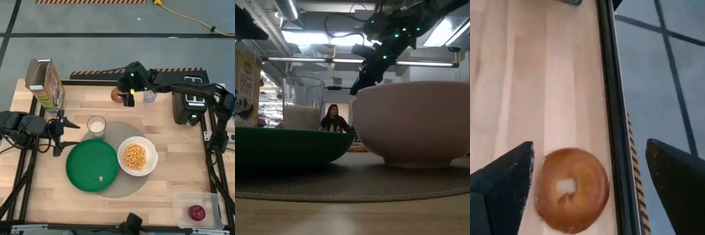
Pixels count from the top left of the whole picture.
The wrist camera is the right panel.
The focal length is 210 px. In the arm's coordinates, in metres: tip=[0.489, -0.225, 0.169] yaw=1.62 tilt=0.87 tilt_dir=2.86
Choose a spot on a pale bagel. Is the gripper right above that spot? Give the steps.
Pale bagel: at (572, 190)
Going straight down, the gripper lands at: (521, 189)
Error right in the image ≈ 0.058 m
Error up in the image ≈ 0.000 m
Image right, in the arm's axes = (cos(yaw), sin(yaw)) = (cos(1.62), sin(1.62)) = (-0.049, 0.999)
Image up, in the arm's axes = (-sin(yaw), cos(yaw)) = (-0.999, -0.049)
Move = error right × image right + error up × image up = 0.058 × (-0.049, 0.999) + 0.000 × (-0.999, -0.049) = (-0.003, 0.058) m
Goal = tip + move = (0.489, -0.225) + (-0.003, 0.058) = (0.486, -0.167) m
Length of the move = √((-0.003)² + 0.058²) = 0.058 m
Lined up (within 0.02 m)? 0.058 ≥ 0.02, so no
